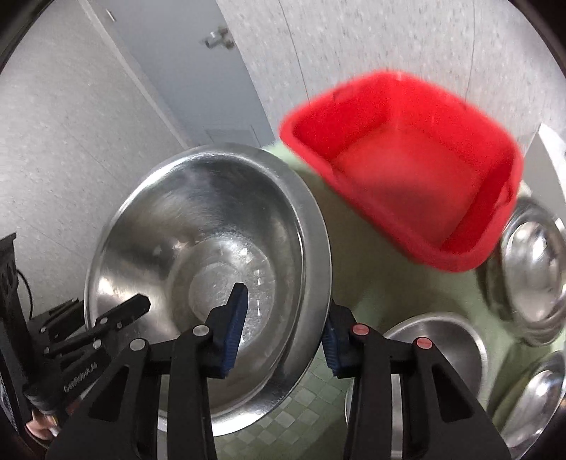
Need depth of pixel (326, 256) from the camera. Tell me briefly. Maybe 0.102 meters.
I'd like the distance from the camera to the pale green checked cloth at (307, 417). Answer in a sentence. It's roughly 0.238 meters from the lens.
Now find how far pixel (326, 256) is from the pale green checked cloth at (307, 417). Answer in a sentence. I'd say 0.294 meters.
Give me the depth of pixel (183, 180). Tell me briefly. Roughly 0.171 meters.
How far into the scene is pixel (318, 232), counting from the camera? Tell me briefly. Close to 0.109 meters.
